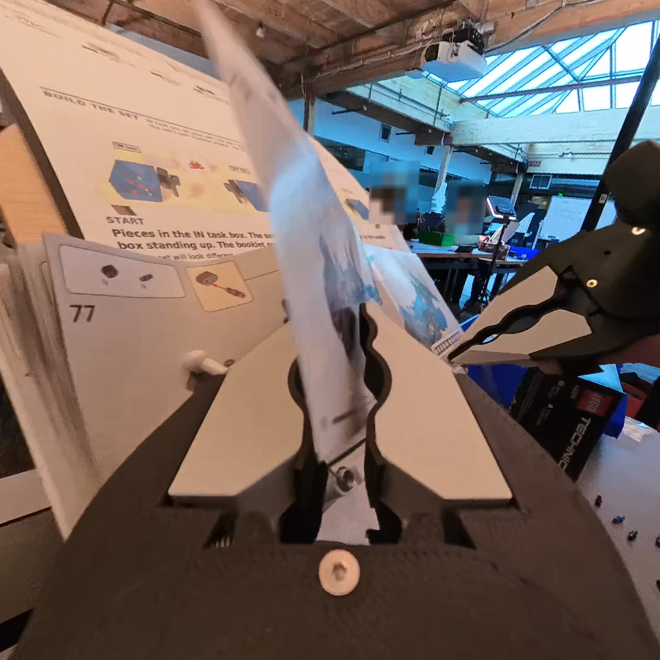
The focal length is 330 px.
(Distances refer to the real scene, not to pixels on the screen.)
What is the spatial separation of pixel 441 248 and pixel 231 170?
9.349ft

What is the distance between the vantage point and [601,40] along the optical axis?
4.661m

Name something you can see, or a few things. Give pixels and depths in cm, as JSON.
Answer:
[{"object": "black set box", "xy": [566, 422], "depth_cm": 28.8}, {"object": "large printed sheet", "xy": [139, 119], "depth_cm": 20.8}, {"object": "instruction booklet", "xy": [139, 358], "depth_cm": 13.4}]

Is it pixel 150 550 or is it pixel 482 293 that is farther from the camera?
pixel 482 293

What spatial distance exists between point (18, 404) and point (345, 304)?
11.6cm

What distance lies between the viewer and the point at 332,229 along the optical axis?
0.111 meters

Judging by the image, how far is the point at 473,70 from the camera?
3938 mm

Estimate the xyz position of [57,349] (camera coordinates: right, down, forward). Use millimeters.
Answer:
(-95, 7, 119)

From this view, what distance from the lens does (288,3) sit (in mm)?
4639

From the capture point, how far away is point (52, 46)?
0.208m

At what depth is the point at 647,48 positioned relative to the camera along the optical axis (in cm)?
447.4

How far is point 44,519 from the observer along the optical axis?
0.306 meters

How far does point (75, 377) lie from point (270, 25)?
253.43 inches

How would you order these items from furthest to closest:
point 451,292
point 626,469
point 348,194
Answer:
point 451,292 → point 626,469 → point 348,194

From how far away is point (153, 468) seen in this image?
2.70 inches

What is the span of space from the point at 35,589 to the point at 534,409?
0.438 metres

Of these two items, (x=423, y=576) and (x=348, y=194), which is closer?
(x=423, y=576)

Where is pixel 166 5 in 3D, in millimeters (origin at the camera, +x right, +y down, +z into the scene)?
(-2217, -4454, 4846)
